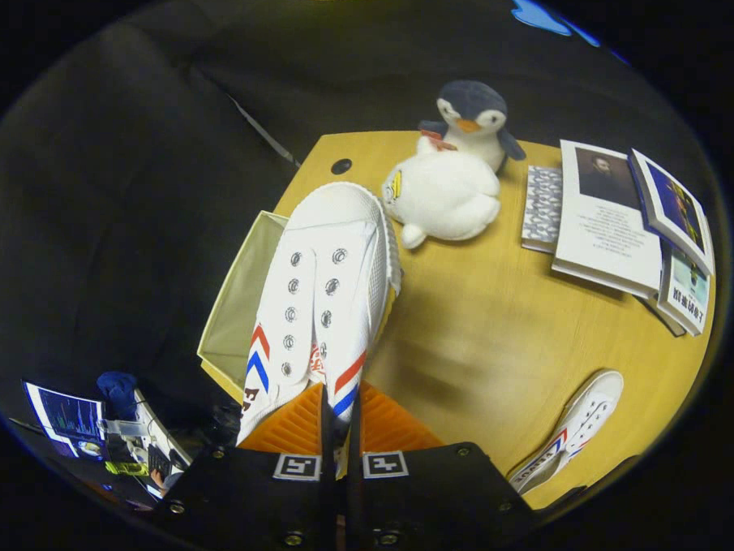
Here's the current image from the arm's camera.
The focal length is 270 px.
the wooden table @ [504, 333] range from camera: 13in.
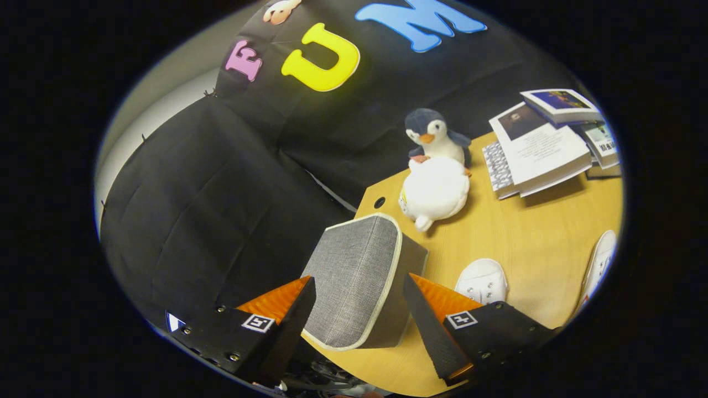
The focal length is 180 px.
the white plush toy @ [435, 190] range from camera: 14in.
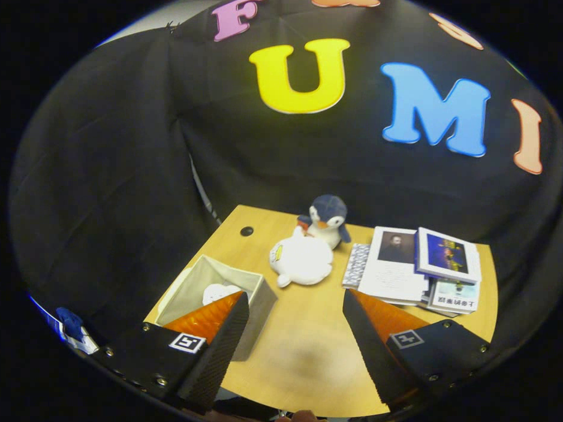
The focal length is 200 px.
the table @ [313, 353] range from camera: 14in.
